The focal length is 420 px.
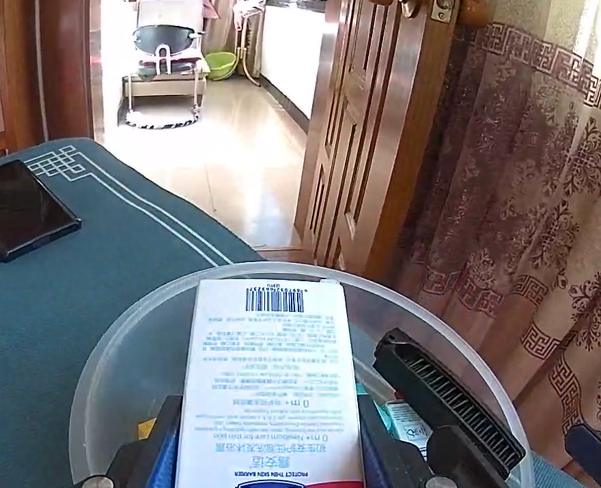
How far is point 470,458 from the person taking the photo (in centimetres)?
12.1

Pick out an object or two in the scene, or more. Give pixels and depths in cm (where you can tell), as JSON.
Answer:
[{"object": "open wooden door", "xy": [375, 82], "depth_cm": 68.8}, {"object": "clear plastic bowl", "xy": [81, 424]}, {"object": "white box", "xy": [272, 389], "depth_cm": 10.3}, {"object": "black phone", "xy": [18, 208], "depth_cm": 30.7}]

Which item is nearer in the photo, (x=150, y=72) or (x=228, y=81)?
(x=150, y=72)

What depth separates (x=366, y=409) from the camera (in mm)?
104

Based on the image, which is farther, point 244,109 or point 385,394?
point 244,109

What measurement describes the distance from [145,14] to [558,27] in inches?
168.59

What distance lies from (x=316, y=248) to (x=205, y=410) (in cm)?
110.6

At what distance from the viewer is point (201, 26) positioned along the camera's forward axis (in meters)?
4.03

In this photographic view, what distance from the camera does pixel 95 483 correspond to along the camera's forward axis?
0.07 metres

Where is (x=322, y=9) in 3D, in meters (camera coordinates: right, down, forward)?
(0.193, -1.735, 2.755)

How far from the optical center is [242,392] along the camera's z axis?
0.10 m

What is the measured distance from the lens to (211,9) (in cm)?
400.8

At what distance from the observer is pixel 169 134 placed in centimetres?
266.5

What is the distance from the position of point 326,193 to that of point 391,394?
3.030 feet

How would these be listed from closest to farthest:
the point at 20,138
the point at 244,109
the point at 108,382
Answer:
the point at 108,382, the point at 20,138, the point at 244,109

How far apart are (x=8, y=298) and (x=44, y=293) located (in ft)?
0.09

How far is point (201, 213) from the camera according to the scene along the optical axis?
1.150 ft

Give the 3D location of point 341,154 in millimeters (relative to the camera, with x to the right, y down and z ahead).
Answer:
(96, -207, 952)
